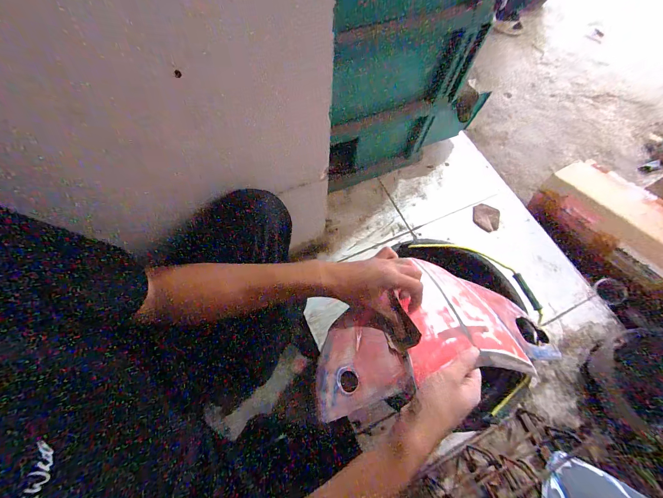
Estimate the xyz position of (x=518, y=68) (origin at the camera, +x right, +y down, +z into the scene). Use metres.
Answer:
(0.941, -0.906, 1.421)

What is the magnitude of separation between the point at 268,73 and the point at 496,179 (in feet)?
3.021

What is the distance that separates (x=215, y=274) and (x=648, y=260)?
1.094 metres

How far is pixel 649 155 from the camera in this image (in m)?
1.257

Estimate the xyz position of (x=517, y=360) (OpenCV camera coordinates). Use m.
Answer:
(0.256, 0.153, 0.389)

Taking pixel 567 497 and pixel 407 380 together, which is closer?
pixel 407 380

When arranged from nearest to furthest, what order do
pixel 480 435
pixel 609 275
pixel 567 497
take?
pixel 567 497, pixel 480 435, pixel 609 275

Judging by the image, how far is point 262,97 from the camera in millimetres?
366

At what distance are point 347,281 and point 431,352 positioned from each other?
142 mm

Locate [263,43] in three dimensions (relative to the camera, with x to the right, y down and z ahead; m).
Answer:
(-0.069, -0.210, 0.289)

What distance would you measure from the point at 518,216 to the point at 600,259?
0.821ft

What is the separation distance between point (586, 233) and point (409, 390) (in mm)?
882

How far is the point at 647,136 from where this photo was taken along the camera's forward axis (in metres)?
1.289

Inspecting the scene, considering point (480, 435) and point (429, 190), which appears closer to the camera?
point (480, 435)

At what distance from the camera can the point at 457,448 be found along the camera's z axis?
64.2 centimetres

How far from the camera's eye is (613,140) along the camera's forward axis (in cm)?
134.0

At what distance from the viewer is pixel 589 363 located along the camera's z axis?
2.430 ft

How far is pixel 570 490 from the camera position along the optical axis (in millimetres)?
440

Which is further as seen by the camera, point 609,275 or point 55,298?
point 609,275

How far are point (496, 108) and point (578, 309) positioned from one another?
945 millimetres

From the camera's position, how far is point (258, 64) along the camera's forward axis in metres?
0.317

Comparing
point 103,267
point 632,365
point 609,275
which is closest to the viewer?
point 103,267

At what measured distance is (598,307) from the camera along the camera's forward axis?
814 millimetres
